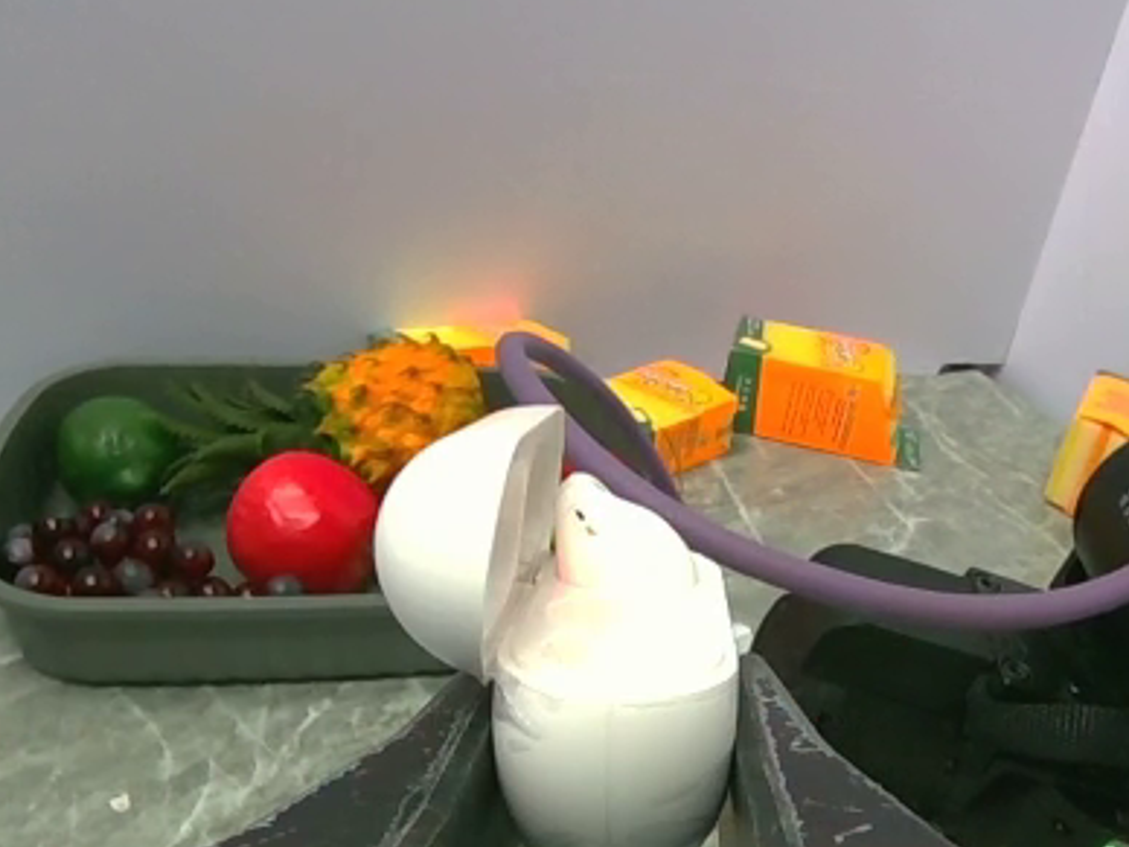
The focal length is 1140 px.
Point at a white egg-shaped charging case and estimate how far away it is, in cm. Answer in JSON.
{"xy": [554, 589], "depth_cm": 12.5}
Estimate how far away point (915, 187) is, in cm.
93.9
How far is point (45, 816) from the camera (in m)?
0.48
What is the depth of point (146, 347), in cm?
72.0
